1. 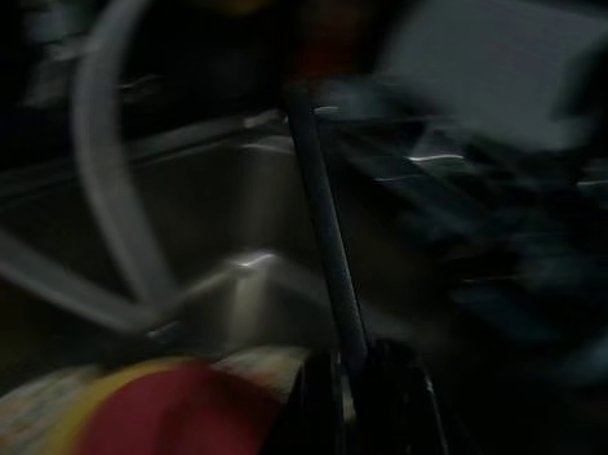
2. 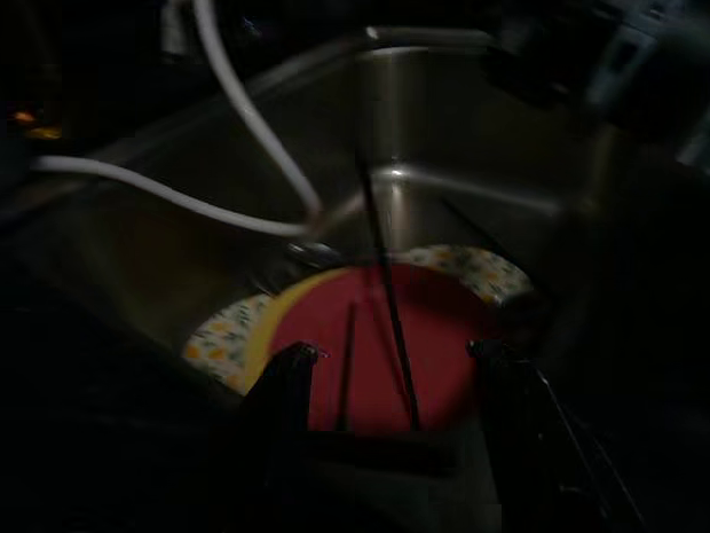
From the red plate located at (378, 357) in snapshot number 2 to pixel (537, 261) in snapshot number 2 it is 25 centimeters.
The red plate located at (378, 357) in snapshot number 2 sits 44 centimeters from the camera.
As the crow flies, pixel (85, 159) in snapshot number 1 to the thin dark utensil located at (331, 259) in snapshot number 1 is 31 centimeters.
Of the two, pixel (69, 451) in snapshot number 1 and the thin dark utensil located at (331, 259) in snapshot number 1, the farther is pixel (69, 451) in snapshot number 1.
